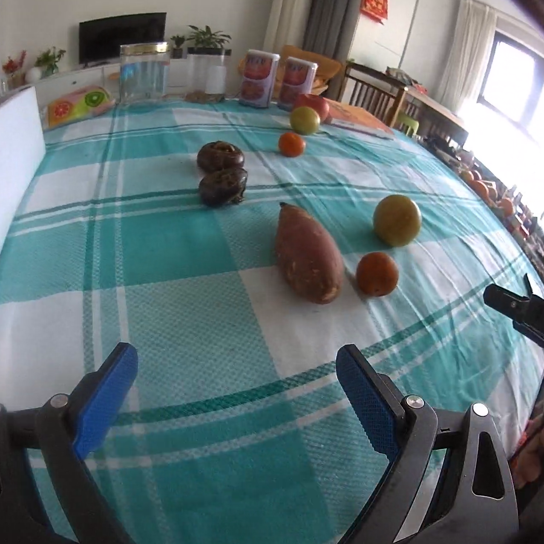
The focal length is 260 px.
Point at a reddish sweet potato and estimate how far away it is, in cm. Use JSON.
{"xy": [308, 255], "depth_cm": 14.5}
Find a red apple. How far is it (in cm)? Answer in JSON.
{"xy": [318, 103], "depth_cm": 38.7}
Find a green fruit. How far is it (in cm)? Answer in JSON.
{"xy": [395, 214], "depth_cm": 19.6}
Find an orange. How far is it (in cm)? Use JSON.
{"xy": [377, 270], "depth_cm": 16.1}
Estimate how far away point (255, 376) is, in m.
0.13
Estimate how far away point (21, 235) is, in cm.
16.4
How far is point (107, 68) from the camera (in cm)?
167.8
